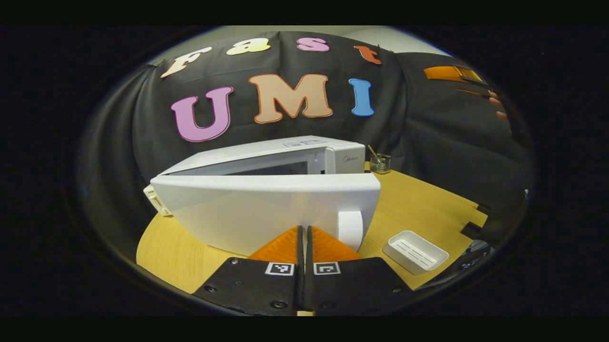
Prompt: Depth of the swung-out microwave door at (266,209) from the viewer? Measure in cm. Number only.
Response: 14.3

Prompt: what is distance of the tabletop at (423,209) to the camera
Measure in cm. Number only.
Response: 35.8

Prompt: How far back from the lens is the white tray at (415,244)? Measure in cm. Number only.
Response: 23.9

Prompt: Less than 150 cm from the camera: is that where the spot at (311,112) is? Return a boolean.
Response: true

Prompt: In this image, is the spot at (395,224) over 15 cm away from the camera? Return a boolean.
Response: true

